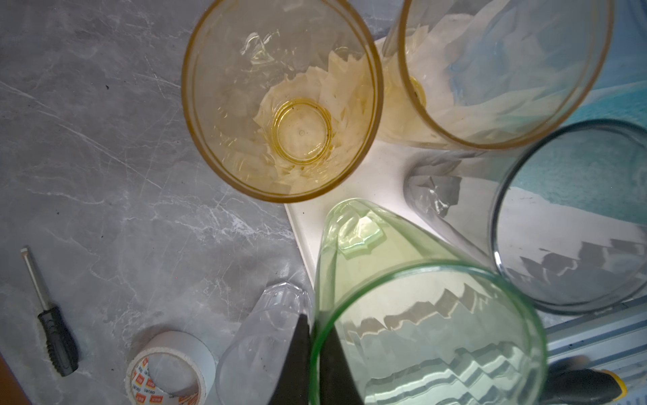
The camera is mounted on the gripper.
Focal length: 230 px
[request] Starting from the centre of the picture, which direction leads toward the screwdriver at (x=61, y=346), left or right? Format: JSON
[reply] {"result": "left"}
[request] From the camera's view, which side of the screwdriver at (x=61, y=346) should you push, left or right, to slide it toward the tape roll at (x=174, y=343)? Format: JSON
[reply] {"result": "left"}
